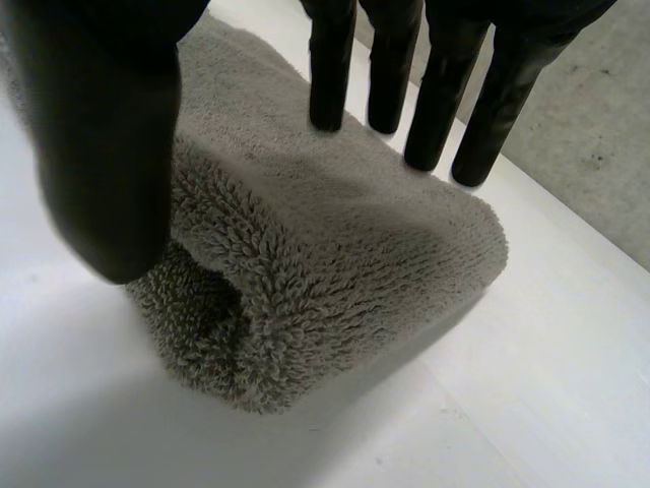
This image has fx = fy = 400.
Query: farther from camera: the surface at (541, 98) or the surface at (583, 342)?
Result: The more distant is the surface at (541, 98).
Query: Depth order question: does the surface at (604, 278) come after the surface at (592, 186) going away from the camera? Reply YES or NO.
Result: NO.
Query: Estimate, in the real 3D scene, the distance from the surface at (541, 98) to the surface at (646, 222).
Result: It's about 23.0 centimetres.
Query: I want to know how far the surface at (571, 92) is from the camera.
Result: 57.9 centimetres from the camera.
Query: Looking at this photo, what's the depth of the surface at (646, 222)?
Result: Roughly 54.3 centimetres from the viewpoint.
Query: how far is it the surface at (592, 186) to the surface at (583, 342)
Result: Around 35.1 centimetres.
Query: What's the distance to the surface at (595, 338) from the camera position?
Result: Looks like 33.3 centimetres.
